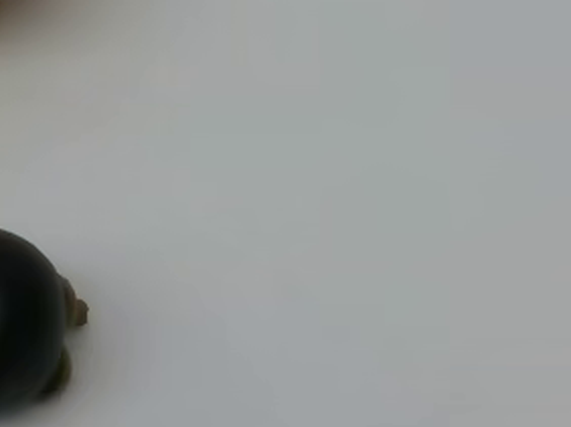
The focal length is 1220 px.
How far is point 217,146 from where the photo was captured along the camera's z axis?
19.89 inches

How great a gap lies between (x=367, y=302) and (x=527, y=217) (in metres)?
0.079

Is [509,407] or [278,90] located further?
[278,90]

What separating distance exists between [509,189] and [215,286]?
129mm

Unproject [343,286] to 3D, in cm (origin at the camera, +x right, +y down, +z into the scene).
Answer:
(2.2, 2.7, 46.5)

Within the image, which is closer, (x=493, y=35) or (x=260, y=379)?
(x=260, y=379)

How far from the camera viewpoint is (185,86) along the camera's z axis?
0.526 metres

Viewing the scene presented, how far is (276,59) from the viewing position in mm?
541

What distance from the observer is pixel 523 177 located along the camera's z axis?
50.7 cm

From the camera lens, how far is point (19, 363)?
387mm

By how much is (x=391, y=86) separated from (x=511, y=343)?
0.444 ft

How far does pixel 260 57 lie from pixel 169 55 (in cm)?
4.1

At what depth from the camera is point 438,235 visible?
484 millimetres

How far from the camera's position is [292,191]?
1.618 ft

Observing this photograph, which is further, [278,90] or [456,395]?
[278,90]

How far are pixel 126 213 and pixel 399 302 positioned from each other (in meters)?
0.112

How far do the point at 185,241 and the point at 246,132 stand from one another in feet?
0.208

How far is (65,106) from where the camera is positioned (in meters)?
0.514

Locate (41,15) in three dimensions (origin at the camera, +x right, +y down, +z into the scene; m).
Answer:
(-0.111, -0.091, 0.549)

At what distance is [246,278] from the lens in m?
0.464

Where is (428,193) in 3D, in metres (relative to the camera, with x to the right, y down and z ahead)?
(0.057, -0.008, 0.498)
